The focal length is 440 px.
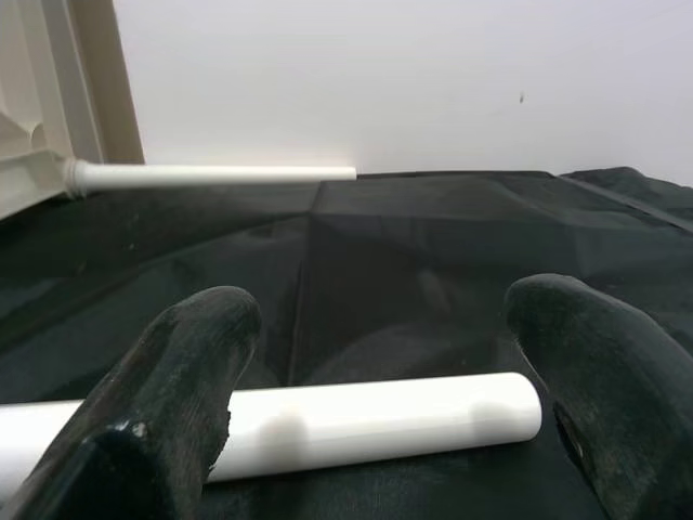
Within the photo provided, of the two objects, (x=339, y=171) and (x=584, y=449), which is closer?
(x=584, y=449)

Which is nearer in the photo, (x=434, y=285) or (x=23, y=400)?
(x=23, y=400)

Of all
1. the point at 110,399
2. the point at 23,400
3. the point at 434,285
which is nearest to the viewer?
the point at 110,399

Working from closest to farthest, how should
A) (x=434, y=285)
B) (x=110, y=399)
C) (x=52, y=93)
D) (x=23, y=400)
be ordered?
(x=110, y=399) → (x=23, y=400) → (x=434, y=285) → (x=52, y=93)

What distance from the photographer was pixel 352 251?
13.40 inches

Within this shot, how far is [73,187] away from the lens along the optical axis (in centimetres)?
53.4

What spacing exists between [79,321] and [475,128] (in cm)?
49.0

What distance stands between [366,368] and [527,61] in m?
0.49

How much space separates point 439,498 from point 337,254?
8.56 inches

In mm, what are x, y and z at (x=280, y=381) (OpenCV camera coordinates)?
(-28, 55, 189)

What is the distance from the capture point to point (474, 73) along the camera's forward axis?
538 mm

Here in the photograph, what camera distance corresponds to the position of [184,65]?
533 mm

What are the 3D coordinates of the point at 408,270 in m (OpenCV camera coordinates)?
(0.044, 0.011, 0.306)

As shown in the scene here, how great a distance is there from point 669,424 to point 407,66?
21.20 inches

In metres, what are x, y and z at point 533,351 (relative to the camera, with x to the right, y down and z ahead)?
(0.039, 0.020, 0.092)

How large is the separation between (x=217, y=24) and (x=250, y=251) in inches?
12.95

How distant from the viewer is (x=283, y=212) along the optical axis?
0.44 meters

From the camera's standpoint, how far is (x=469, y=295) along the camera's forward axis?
268 mm

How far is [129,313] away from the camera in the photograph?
245mm

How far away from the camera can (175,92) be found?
542mm

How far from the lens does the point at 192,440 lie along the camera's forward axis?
0.07 metres

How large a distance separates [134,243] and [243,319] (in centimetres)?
33.2

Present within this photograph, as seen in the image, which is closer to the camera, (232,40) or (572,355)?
(572,355)
